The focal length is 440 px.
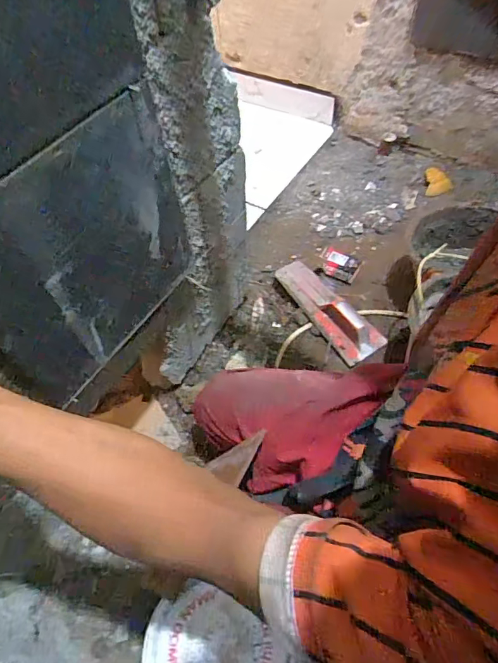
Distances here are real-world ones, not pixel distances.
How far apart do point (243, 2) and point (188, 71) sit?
0.957m

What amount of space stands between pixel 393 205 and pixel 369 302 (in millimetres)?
371

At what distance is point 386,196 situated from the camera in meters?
1.256

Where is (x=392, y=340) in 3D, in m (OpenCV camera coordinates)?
(0.315, 0.020, 0.966)

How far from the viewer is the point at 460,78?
1141 millimetres

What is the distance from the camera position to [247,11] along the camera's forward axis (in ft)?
4.205

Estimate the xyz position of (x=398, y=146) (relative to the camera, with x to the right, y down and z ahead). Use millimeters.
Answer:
(444, -549, 1307)

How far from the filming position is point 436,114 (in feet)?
3.980

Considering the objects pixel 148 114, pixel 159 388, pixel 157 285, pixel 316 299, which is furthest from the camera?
pixel 316 299

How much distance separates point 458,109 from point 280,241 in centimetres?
59.8

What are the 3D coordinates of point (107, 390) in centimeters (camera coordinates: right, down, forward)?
(-27.6, 11.5, 86.6)

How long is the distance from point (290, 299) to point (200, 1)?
62.7 cm

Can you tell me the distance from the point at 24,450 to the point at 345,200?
113.4 cm

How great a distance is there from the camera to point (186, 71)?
53.8cm

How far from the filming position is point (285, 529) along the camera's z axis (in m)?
0.265

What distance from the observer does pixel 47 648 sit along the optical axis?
612 millimetres

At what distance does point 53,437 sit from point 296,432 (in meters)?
0.369

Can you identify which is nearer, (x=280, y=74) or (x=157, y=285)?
(x=157, y=285)

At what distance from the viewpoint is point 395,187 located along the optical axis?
127.4cm

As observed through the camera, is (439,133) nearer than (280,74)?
Yes

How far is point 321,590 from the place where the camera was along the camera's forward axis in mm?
228

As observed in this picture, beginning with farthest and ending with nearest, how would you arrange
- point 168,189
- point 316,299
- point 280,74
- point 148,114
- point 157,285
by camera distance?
point 280,74 → point 316,299 → point 157,285 → point 168,189 → point 148,114

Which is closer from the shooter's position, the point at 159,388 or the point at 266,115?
the point at 159,388
